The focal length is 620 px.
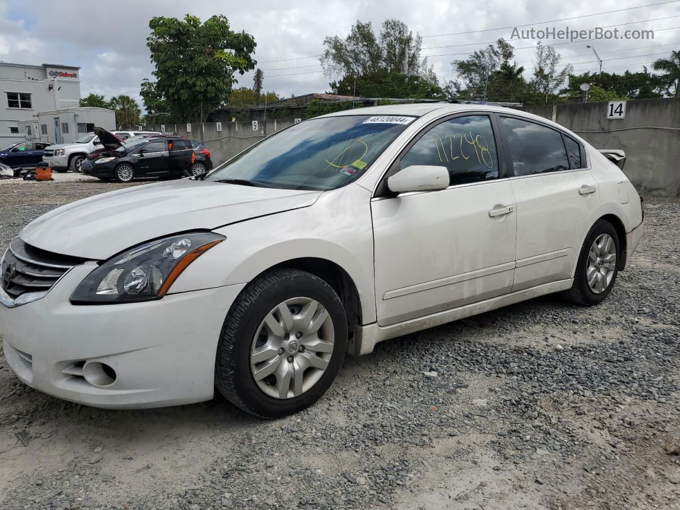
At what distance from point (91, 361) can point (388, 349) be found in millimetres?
2009

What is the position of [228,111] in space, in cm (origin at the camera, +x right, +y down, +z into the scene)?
(-598, -772, 3313)

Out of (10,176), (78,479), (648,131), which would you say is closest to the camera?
(78,479)

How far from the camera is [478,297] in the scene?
3939 mm

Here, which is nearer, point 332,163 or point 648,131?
point 332,163

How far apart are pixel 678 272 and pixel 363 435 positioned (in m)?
4.60

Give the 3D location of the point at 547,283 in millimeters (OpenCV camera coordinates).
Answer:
(1490, 203, 4438)

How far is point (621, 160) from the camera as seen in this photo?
18.2ft

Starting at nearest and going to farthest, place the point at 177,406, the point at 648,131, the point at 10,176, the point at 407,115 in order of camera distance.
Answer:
the point at 177,406 → the point at 407,115 → the point at 648,131 → the point at 10,176

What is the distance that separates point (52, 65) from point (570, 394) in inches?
2385

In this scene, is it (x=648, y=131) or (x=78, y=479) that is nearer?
(x=78, y=479)

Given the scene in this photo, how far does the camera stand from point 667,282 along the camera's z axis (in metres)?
5.73

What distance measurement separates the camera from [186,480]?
8.45ft

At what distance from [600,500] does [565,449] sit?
0.38 meters

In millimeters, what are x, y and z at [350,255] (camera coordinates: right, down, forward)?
(55, 1, 3194)

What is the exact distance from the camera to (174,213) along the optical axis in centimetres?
295

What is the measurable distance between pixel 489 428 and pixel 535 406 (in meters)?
0.37

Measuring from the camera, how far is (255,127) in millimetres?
25423

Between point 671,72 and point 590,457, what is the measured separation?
35484 millimetres

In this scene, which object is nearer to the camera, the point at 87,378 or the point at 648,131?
the point at 87,378

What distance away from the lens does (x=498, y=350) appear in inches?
159

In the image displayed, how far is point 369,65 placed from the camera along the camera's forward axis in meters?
63.1

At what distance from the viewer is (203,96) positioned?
36297mm
